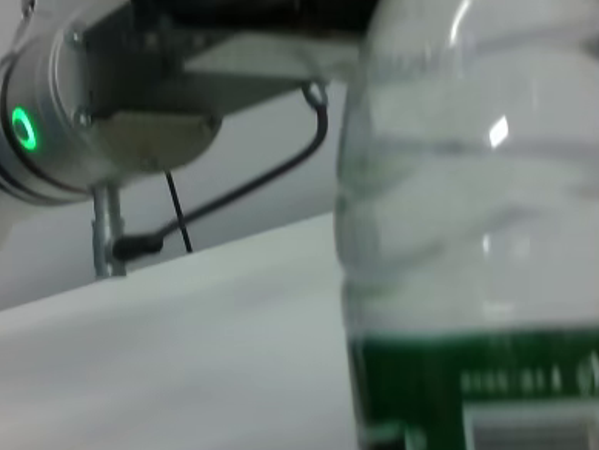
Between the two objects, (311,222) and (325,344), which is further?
(311,222)

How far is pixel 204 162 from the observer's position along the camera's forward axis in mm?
784

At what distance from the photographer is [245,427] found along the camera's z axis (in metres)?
0.50

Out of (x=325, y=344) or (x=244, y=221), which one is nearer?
(x=325, y=344)

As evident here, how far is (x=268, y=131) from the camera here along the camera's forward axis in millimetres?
782

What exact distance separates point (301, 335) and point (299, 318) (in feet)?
0.08

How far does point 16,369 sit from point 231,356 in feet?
0.51

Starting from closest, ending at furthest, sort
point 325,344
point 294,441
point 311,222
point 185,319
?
1. point 294,441
2. point 325,344
3. point 185,319
4. point 311,222

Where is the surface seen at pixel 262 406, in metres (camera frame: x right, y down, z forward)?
(-0.020, 0.100, 0.518)

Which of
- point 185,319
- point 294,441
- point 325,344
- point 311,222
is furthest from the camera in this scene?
point 311,222

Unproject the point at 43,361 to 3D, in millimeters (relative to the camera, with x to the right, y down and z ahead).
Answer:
(-171, 91, 629)

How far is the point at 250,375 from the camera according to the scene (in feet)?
1.81

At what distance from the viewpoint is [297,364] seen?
1.812 ft

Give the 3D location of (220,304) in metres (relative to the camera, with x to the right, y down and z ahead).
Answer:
(-0.055, 0.056, 0.656)

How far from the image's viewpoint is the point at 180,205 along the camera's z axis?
79.4 cm

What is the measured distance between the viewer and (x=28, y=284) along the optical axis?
2.539 feet

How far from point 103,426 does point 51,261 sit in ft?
0.89

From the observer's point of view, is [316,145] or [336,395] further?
[316,145]

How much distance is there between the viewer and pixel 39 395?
58.5 cm

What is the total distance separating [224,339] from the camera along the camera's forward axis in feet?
1.98

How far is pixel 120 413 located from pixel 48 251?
26.6cm
